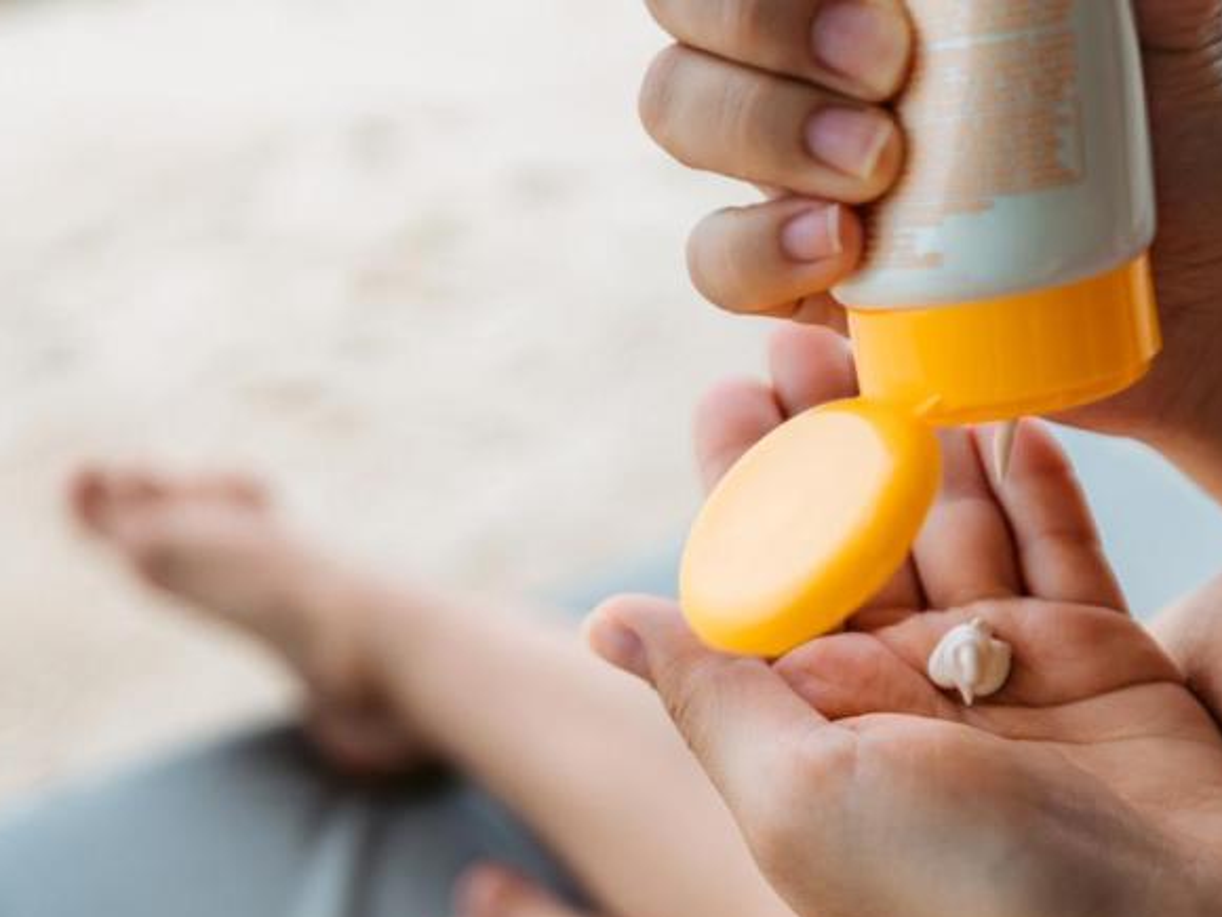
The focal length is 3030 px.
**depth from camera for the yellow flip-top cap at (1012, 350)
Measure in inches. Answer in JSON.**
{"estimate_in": 18.9}

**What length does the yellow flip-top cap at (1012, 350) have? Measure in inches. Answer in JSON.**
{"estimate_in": 1.9}

